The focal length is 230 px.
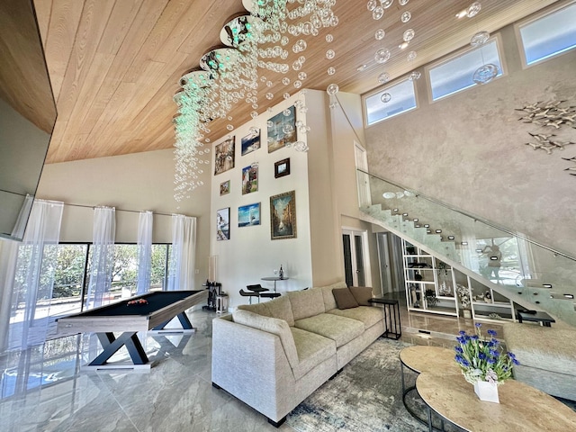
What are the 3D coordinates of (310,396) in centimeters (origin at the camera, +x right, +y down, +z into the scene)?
(25, 206, 260)

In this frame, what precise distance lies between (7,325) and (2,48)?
5.31 m

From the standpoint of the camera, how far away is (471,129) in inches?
239

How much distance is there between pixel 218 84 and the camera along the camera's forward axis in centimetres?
377

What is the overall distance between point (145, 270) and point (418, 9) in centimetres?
792

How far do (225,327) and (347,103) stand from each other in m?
6.96

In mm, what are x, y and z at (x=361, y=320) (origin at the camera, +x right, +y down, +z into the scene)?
(1216, 1738, 3775)

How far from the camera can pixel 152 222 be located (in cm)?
632

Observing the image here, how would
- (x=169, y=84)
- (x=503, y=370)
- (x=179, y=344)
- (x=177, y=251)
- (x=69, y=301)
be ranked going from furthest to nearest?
(x=177, y=251), (x=69, y=301), (x=179, y=344), (x=169, y=84), (x=503, y=370)

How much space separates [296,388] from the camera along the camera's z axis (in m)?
2.38

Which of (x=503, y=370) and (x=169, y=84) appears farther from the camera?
(x=169, y=84)

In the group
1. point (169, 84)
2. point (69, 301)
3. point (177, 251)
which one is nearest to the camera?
point (169, 84)

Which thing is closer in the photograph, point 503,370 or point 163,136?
point 503,370

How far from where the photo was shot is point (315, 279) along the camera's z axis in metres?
4.80

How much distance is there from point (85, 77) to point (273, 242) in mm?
4280

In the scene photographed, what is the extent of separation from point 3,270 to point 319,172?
6.30 m

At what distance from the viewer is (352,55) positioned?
435cm

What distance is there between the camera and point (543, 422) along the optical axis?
153cm

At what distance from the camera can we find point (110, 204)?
578cm

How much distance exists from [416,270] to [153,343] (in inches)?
260

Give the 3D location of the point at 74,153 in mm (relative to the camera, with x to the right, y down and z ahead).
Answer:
(-4693, -1373, 5000)

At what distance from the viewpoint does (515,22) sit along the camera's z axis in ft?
18.5

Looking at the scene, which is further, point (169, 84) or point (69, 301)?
point (69, 301)
